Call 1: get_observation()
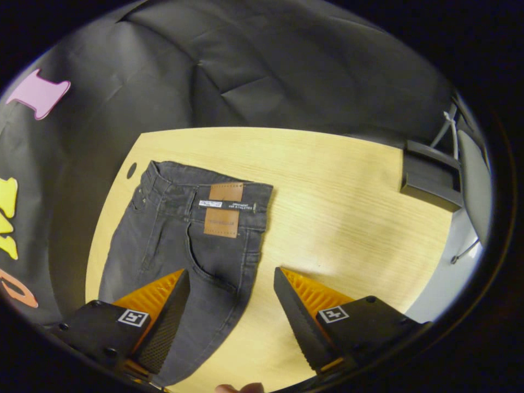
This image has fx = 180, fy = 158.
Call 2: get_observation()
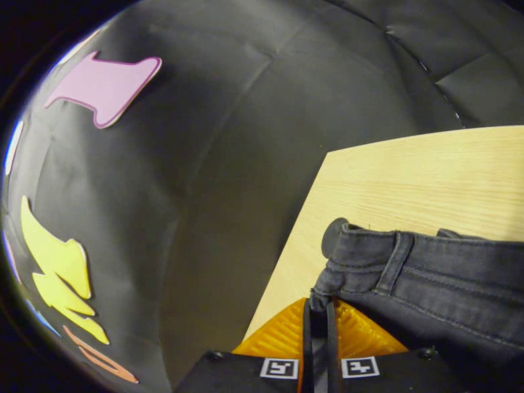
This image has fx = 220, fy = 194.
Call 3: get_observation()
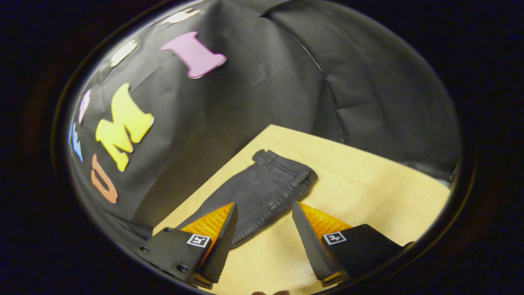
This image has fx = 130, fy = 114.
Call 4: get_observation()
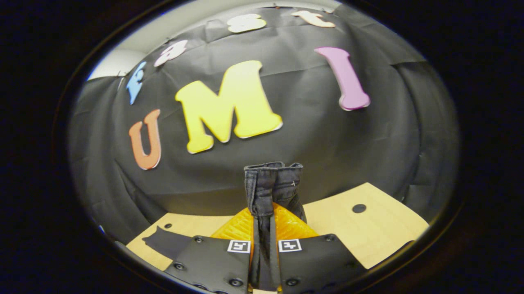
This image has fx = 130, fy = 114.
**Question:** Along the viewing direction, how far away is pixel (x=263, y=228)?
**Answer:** 95 mm

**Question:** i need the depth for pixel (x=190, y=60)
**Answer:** 400 mm

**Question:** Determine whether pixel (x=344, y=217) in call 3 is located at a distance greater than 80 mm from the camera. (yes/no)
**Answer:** Yes

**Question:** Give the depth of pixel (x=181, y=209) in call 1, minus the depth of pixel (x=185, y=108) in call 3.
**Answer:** -184 mm

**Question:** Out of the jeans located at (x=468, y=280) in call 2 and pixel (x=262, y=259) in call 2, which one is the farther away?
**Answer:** Pixel (x=262, y=259) in call 2

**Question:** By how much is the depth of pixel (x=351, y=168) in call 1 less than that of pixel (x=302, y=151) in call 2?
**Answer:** 194 mm

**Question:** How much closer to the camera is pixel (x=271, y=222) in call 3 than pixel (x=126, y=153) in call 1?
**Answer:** 272 mm

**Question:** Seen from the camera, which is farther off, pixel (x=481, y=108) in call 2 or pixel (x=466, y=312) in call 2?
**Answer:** Pixel (x=481, y=108) in call 2

